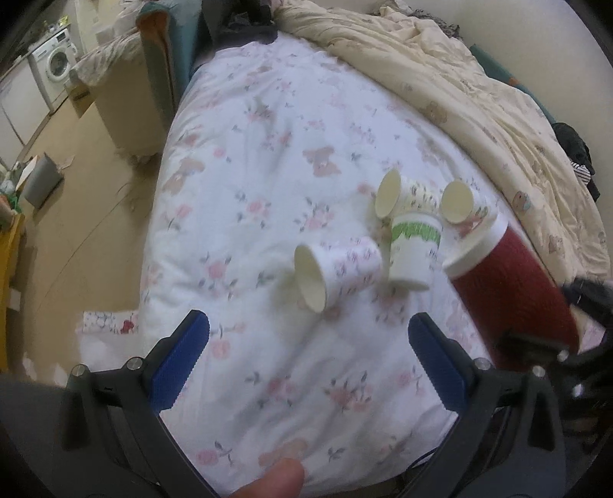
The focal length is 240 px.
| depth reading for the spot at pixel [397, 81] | 445 mm |
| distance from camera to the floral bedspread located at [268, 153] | 316 mm |
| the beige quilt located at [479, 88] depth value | 564 mm |
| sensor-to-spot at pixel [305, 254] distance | 217 mm |
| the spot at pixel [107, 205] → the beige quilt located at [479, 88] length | 1544 mm |
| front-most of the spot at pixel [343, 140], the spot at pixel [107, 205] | The spot at pixel [343, 140] |
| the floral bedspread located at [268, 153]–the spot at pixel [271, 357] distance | 263 mm |
